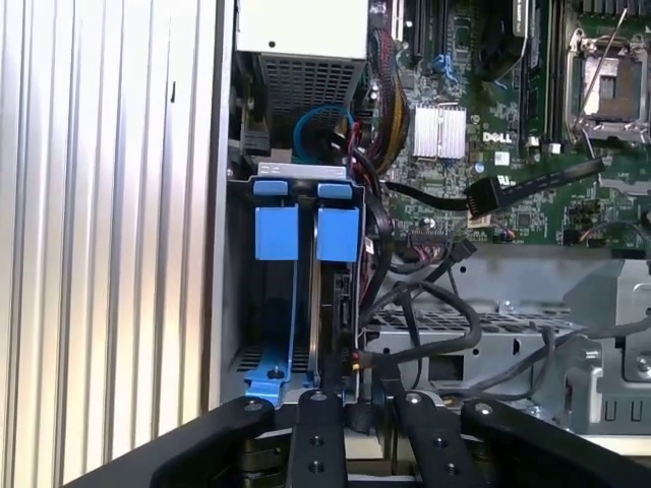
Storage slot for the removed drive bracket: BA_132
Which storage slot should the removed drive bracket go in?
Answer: BA_132
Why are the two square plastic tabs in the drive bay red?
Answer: They aren't red; the two square tabs are blue.
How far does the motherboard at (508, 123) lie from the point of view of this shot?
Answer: About 13.6 inches from the camera.
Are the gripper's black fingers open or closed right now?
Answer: Slightly open
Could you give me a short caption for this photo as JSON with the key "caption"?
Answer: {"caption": "Looking down into an opened Dell computer with its circuit board and cables exposed"}
